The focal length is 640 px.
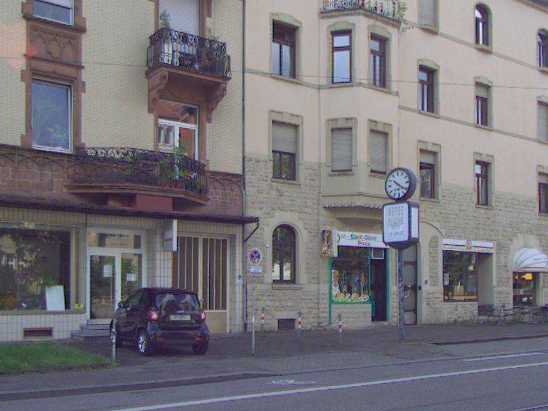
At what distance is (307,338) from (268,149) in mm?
7136

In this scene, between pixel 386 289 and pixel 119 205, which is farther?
pixel 386 289

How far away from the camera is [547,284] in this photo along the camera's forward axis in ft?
107

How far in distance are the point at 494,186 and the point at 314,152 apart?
1117cm

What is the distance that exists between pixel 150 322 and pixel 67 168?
585 cm

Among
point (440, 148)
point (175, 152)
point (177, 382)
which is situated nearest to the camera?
point (177, 382)

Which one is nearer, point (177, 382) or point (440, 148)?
point (177, 382)

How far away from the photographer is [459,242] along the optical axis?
28.3m

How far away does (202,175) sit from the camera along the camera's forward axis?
20545mm

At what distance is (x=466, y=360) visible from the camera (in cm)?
1468

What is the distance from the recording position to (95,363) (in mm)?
11998

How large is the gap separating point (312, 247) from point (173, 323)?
9534mm

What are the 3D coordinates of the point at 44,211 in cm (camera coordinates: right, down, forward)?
(-633, 14, 1718)

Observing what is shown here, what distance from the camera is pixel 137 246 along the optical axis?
63.9 ft

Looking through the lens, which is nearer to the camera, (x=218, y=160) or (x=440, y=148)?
(x=218, y=160)

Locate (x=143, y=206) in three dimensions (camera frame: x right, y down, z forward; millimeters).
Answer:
(-3739, 35, 18077)

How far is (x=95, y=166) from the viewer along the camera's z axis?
1828 cm

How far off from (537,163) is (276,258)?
17.0m

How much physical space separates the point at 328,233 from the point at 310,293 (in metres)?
2.16

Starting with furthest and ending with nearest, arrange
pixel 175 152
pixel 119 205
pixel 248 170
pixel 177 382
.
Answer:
pixel 248 170 → pixel 175 152 → pixel 119 205 → pixel 177 382

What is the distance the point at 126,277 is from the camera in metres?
21.0

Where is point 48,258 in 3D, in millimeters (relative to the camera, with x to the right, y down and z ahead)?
(-8233, 1821, 22605)

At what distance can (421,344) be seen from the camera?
713 inches
